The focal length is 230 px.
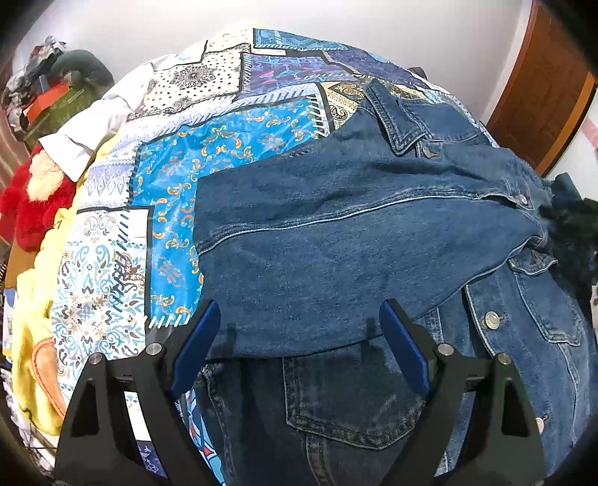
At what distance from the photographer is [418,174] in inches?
8.43

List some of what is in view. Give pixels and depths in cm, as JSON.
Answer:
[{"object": "denim jacket", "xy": [374, 239], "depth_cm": 18.0}, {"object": "patchwork bedspread", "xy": [209, 157], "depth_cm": 26.4}]

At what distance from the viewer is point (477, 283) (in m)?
0.149

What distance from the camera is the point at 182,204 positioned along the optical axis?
0.821 ft

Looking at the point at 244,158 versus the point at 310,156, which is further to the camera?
the point at 244,158

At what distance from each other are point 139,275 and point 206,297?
0.339 ft

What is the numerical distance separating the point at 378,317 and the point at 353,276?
0.118ft

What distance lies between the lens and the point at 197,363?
0.080 meters

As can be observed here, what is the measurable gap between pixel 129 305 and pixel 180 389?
0.186 m

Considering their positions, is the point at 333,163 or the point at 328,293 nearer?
the point at 328,293

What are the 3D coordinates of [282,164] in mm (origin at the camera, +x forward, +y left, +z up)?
(217, 17, 75)

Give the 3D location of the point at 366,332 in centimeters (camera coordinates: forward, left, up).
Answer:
(14.7, -4.7, -6.4)

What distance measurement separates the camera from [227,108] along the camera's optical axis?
0.276 m

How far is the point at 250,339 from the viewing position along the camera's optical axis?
0.151 meters

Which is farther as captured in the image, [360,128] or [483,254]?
[360,128]

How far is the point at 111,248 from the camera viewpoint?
197mm

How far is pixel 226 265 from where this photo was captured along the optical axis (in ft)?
0.614
